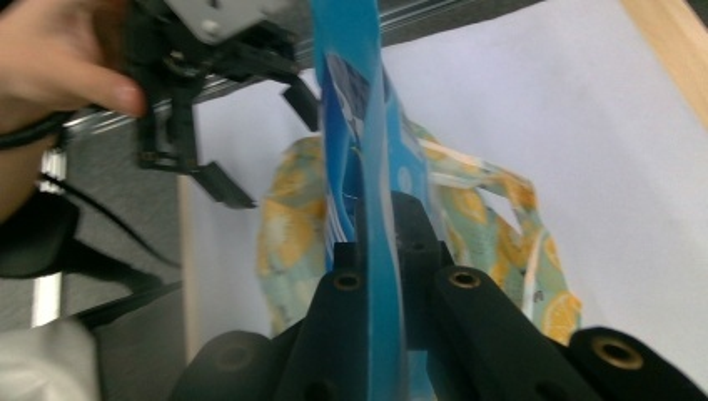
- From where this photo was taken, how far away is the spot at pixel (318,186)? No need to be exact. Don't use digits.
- Twenty-six centimetres
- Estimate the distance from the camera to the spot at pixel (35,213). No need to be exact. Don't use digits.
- Thirty-seven centimetres
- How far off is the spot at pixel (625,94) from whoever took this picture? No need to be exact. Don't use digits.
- Thirty-five centimetres
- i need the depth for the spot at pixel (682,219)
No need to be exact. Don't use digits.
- Thirty centimetres
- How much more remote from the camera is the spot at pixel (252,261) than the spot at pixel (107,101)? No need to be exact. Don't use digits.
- Eighteen centimetres
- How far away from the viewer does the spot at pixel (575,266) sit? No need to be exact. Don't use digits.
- Thirty-one centimetres
